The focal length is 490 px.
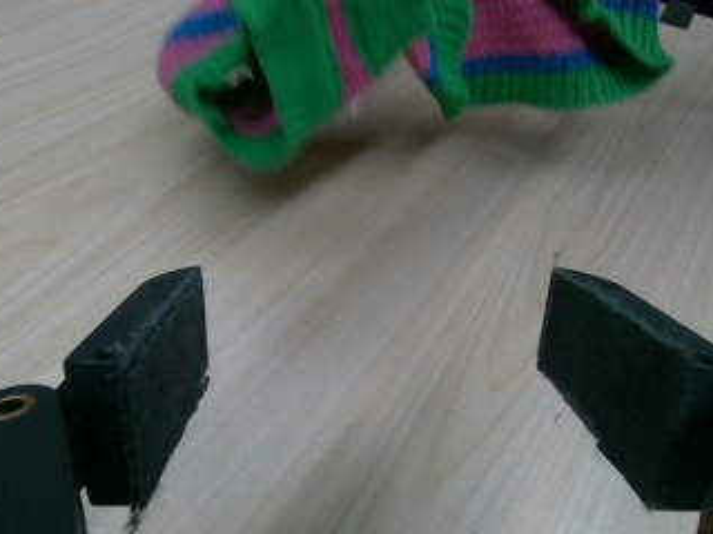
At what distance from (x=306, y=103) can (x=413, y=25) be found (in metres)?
0.051

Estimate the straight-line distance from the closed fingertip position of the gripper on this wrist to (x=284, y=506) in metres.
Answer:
0.071

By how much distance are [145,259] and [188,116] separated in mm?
96

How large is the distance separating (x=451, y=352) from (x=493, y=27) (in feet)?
0.465

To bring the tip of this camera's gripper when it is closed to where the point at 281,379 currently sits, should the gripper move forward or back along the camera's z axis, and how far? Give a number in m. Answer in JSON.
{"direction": "forward", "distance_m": 0.049}

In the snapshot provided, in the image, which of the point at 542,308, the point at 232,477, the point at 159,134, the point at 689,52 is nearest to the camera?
the point at 232,477

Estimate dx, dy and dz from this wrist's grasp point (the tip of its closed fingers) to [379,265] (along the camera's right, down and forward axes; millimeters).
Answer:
(5, -8, 84)

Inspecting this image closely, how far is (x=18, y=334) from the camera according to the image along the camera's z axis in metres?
0.161

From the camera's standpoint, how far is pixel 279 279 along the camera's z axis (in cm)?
18.9

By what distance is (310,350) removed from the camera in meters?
0.171

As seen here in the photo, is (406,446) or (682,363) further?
(406,446)

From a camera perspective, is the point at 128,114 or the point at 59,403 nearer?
the point at 59,403

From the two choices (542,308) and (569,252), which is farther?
(569,252)

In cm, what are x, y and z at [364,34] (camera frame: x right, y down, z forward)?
(0.3, -8.7, 18.1)

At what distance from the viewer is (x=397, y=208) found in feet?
0.723

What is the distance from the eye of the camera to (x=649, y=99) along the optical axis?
300mm

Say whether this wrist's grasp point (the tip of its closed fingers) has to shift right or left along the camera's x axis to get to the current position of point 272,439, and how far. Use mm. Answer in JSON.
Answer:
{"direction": "left", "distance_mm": 30}

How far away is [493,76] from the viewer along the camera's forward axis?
8.76 inches

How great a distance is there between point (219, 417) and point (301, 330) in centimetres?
4.2

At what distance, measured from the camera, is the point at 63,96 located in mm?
247

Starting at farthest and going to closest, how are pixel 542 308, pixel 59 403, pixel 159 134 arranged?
pixel 159 134 > pixel 542 308 > pixel 59 403

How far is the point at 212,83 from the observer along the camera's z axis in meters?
0.179

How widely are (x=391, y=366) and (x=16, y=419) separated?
0.125 m

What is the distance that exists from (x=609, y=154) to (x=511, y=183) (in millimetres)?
66

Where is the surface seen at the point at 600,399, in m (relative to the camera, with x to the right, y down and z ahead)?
(0.041, 0.022, 0.083)

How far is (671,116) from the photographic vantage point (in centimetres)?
29.0

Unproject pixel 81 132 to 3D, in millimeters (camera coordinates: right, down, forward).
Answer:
(-136, -67, 231)
